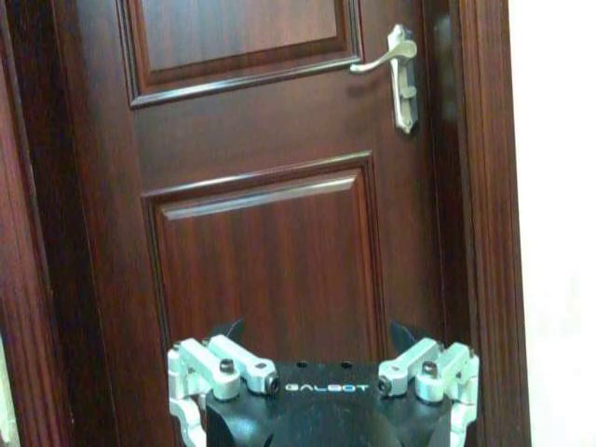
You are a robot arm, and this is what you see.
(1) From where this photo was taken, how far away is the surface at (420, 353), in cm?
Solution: I'd say 14.8 centimeters.
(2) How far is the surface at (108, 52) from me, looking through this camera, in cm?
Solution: It's roughly 59.9 centimeters from the lens.
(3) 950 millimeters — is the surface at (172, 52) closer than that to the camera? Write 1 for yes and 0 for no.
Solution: 1
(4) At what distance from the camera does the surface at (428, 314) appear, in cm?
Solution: I'd estimate 62.9 centimeters.
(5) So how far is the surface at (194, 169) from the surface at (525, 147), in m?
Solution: It comes to 0.598 meters.
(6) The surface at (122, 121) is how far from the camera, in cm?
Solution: It's 60.8 centimeters away.
